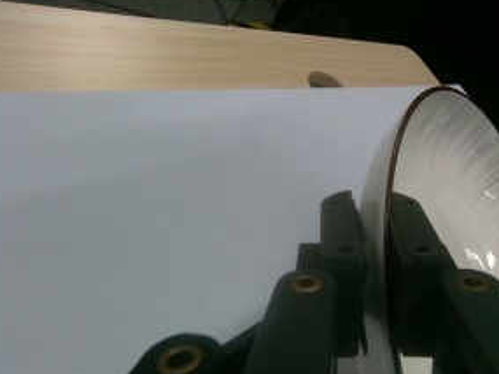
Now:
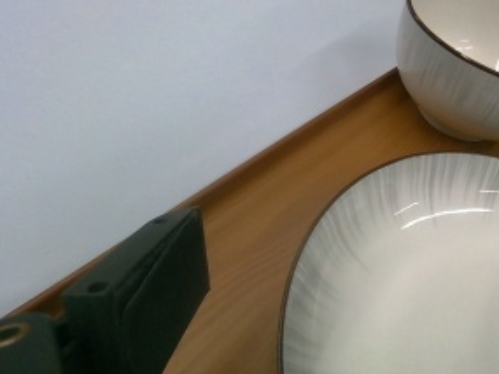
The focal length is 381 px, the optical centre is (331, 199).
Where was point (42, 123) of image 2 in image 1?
[236, 261]
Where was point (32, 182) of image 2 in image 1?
[227, 325]
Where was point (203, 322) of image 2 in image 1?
out of view
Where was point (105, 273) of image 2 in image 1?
on the gripper
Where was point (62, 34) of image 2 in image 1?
[251, 165]
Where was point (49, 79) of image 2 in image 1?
[241, 213]
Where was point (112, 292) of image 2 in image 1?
on the gripper
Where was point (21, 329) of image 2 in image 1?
on the gripper
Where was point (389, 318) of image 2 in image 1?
out of view
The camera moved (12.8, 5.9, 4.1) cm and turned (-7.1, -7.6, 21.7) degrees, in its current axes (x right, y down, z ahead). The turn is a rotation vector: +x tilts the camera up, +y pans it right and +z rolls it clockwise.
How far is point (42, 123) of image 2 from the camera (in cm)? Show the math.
Match in image 1: (236, 261)
Lens distortion: small
Without the rotation = (236, 261) rotated by (7.1, 7.6, -21.7) degrees = (308, 234)
Disparity in x = 308 − 42 = 266 px
Pixels from centre = 308 − 331 = -23 px
Depth = (focal length × move right − pixels from centre × move ahead) ÷ disparity = (381 × 12.8 − (-23) × 4.1) ÷ 266 = (4876.8 − (-94.3)) ÷ 266 = 4971.1 ÷ 266 = 18.7 cm
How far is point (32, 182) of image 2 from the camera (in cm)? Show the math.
Match in image 1: (227, 325)
Lens distortion: small
Without the rotation = (227, 325) rotated by (7.1, 7.6, -21.7) degrees = (323, 292)
Disparity in x = 323 − 32 = 291 px
Pixels from centre = 323 − 331 = -8 px
Depth = (focal length × move right − pixels from centre × move ahead) ÷ disparity = (381 × 12.8 − (-8) × 4.1) ÷ 291 = (4876.8 − (-32.8)) ÷ 291 = 4909.6 ÷ 291 = 16.9 cm
